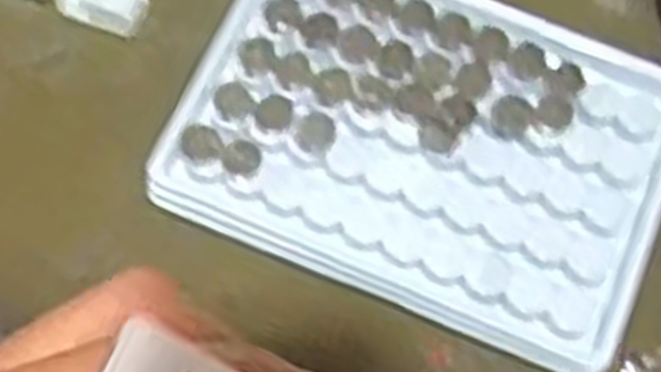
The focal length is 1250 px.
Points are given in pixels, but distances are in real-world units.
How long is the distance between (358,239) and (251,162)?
0.036 meters

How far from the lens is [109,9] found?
368 mm

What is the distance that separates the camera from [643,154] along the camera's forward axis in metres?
0.355

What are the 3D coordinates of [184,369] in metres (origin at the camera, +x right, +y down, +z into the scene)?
(-0.027, 0.034, 0.231)

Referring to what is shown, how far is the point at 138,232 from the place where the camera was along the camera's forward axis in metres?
0.345

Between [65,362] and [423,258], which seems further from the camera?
[423,258]

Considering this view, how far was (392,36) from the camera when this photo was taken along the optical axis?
35.7cm

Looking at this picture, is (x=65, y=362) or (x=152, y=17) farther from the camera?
(x=152, y=17)

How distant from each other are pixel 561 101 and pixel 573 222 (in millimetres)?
35

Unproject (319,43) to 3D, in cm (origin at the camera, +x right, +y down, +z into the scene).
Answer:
(-0.3, -4.0, 35.5)

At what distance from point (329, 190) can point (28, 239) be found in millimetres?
85

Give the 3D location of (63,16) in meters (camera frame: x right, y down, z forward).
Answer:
(-0.080, -0.051, 0.370)

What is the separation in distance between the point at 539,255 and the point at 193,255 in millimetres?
94

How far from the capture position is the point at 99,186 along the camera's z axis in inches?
13.77

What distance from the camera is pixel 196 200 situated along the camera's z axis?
33.8cm

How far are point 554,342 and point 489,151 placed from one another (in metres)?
0.056

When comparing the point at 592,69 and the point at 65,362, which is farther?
the point at 592,69

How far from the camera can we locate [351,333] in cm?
33.4

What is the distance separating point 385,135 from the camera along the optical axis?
1.141ft

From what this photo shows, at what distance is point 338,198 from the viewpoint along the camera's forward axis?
340 mm

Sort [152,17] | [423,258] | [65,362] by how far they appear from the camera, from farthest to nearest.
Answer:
1. [152,17]
2. [423,258]
3. [65,362]

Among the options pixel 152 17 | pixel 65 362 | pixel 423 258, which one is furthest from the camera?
pixel 152 17

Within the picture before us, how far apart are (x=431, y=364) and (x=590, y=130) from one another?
3.21 inches
